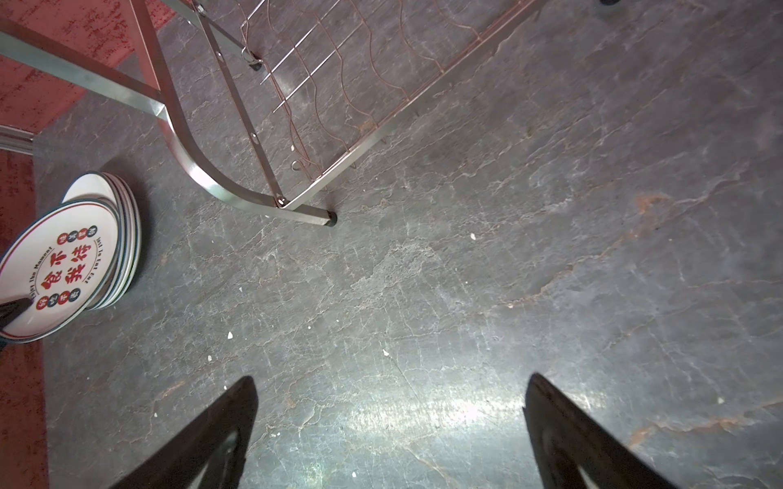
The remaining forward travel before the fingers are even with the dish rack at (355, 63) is 11.7 inches.
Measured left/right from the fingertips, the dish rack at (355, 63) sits 1.5 inches to the left.
